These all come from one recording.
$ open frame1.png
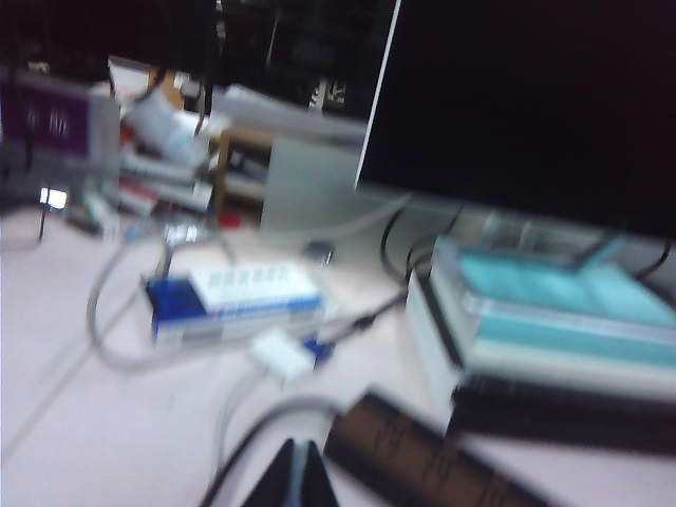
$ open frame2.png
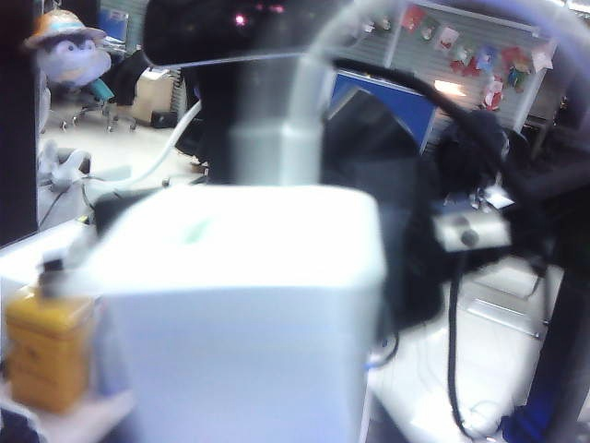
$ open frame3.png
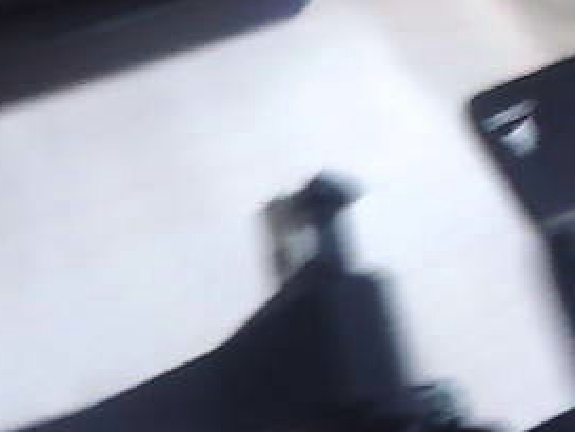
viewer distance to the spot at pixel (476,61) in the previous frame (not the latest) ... 4.24 meters.
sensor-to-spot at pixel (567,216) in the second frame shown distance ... 0.31 meters.
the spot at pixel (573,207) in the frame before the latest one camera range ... 0.30 meters.
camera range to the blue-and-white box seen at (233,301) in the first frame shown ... 0.53 meters.
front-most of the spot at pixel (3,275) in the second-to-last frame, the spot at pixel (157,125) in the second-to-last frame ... The spot at pixel (3,275) in the second-to-last frame.
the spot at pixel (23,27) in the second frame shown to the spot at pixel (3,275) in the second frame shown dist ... 0.29 meters.
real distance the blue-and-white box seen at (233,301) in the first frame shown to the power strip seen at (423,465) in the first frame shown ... 0.27 meters.
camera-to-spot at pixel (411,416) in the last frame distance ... 0.17 meters.
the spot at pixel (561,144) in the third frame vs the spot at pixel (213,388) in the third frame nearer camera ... The spot at pixel (213,388) in the third frame.
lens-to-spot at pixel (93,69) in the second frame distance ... 0.43 meters.
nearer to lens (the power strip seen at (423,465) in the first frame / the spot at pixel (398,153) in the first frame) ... The power strip seen at (423,465) in the first frame.
